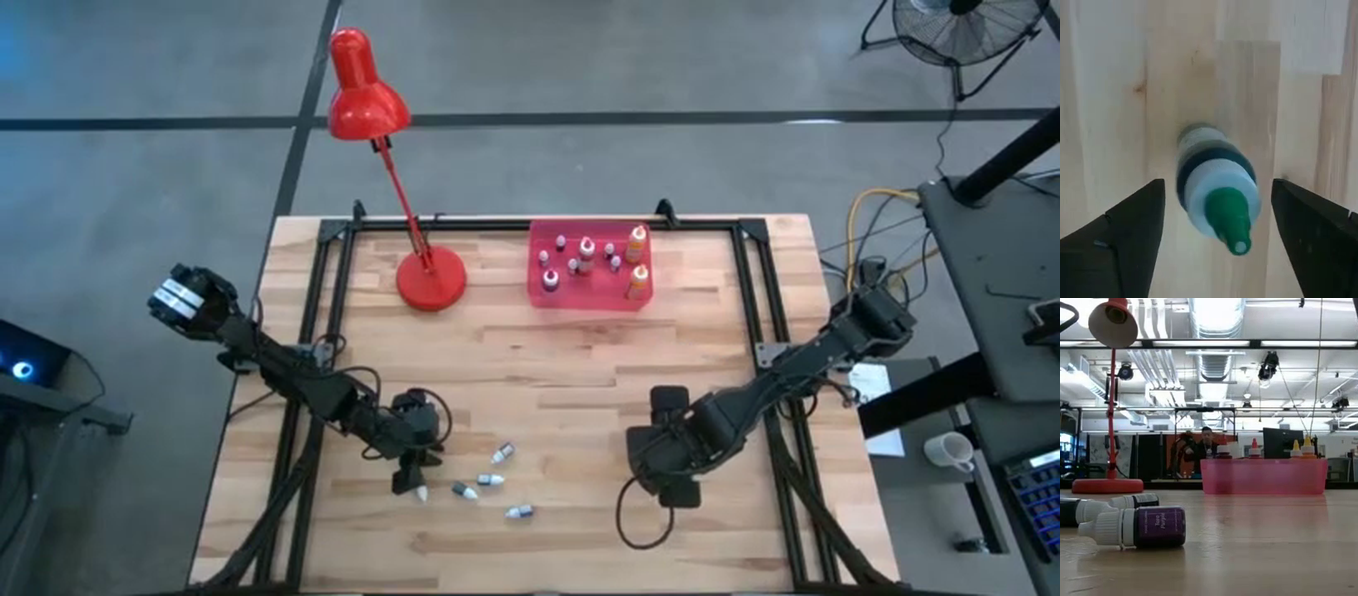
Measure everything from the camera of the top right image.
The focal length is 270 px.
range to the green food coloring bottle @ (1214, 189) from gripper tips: 1.7 centimeters
